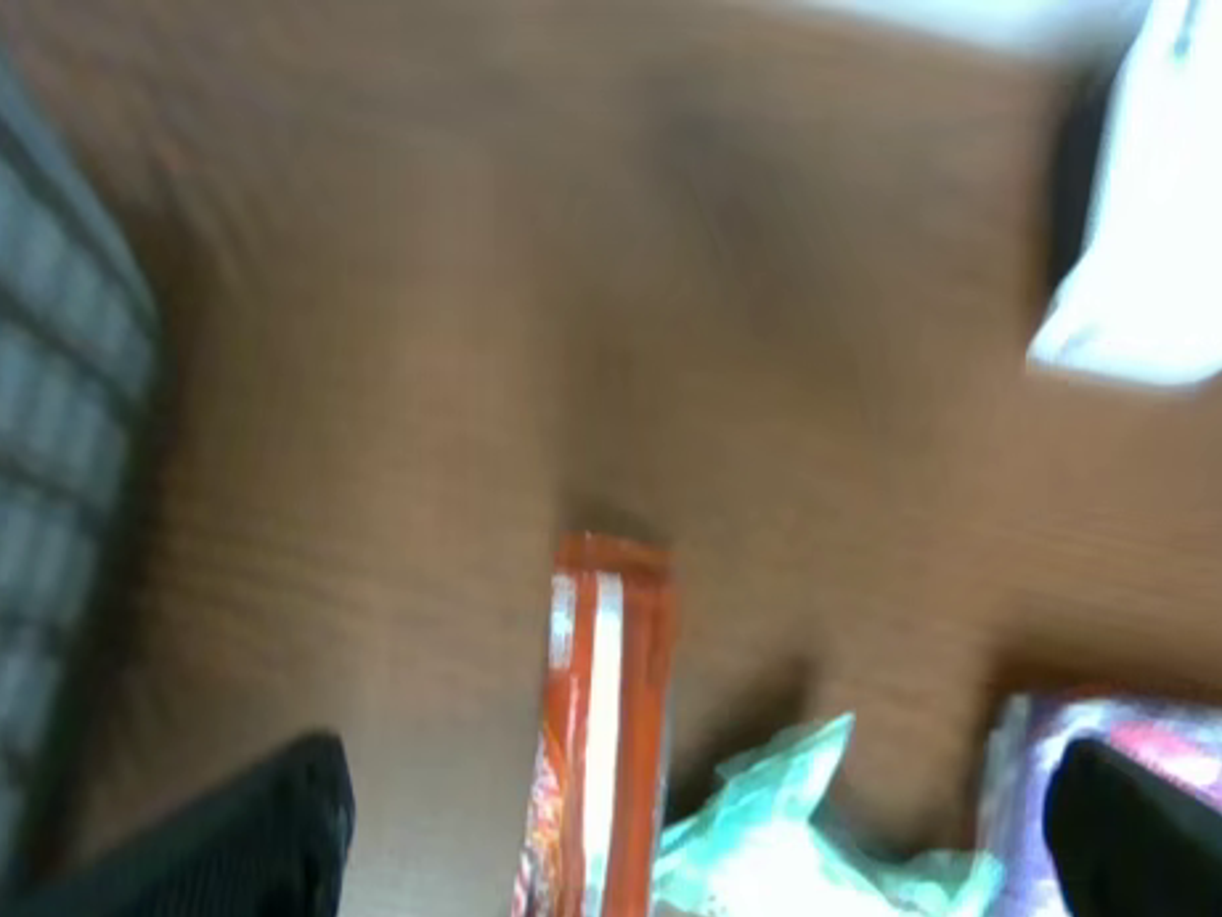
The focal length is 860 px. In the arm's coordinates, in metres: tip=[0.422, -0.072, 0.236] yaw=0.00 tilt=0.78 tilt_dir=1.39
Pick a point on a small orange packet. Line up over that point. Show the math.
Small orange packet: at (595, 804)
Where the gripper would land: (576, 763)
Gap right in the picture ≈ 0.006 m
Gap up in the picture ≈ -0.013 m
Picture right, in the arm's axes = (cos(yaw), sin(yaw)) = (cos(0.00), sin(0.00)) = (1.000, 0.000)
Picture up, in the arm's axes = (-sin(yaw), cos(yaw)) = (0.000, 1.000)
Move = gap right * picture right + gap up * picture up = 0.006 * (1.000, 0.000) + (-0.013) * (0.000, 1.000) = (0.006, -0.013) m
New position = tip + move = (0.422, -0.072) + (0.006, -0.013) = (0.428, -0.085) m
Length of the move = sqrt(0.006^2 + (-0.013)^2) = 0.014 m
Already lined up (within 0.02 m)? 0.014 < 0.02, so yes
